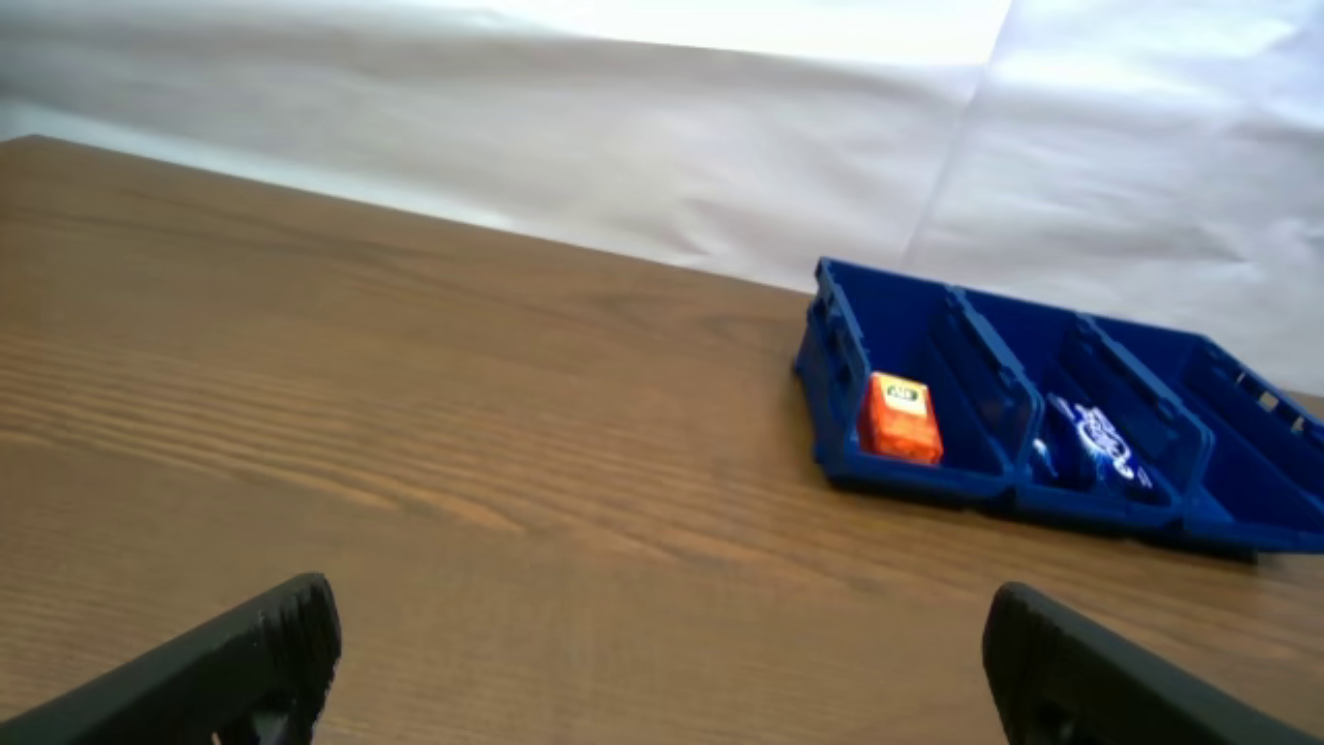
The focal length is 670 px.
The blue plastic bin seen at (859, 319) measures 16 cm across.
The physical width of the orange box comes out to 4 cm.
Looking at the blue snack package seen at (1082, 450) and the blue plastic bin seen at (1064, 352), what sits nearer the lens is the blue snack package.
